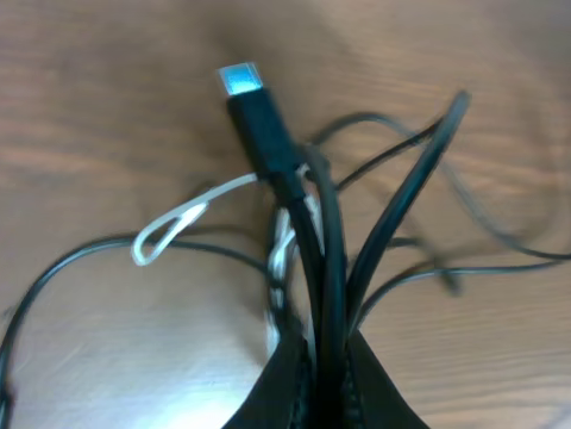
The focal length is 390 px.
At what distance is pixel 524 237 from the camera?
0.309 metres

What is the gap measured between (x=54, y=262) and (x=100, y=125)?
0.084 meters

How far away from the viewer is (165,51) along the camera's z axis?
258 mm

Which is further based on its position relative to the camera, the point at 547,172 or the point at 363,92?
the point at 547,172

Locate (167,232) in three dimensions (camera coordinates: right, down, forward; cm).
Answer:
(-7.2, 1.1, 24.5)

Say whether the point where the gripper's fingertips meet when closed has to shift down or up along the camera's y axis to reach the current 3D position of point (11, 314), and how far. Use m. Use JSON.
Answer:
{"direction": "down", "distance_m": 0.020}

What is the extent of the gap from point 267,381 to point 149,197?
0.649 ft

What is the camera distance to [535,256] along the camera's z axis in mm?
309

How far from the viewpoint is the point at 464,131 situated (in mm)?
307

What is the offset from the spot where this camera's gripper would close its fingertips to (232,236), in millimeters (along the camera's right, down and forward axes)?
(-42, -20, 159)

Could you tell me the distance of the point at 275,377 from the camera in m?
0.070

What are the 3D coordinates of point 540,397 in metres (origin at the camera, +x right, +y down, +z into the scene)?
(0.208, 0.150, 0.294)

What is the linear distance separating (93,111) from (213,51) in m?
0.085

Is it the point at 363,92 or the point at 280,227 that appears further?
the point at 363,92

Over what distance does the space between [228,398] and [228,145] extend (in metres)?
0.160

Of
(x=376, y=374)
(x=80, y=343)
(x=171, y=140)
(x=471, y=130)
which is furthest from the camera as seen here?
(x=471, y=130)

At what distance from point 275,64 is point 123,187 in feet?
0.431

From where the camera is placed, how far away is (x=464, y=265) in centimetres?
29.2

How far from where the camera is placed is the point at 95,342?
0.230 metres

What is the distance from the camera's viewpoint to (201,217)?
25.1cm

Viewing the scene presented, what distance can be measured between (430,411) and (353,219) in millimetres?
151

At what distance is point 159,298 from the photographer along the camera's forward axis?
240 mm

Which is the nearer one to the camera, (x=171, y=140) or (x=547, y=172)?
(x=171, y=140)

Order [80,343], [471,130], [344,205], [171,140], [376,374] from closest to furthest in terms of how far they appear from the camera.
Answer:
[376,374] → [80,343] → [171,140] → [344,205] → [471,130]

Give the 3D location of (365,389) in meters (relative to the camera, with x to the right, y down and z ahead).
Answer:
(0.014, 0.030, 0.064)

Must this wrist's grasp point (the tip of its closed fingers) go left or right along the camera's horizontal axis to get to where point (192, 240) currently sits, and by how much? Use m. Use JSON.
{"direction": "left", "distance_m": 0.066}

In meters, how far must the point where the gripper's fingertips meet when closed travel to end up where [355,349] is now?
0.017
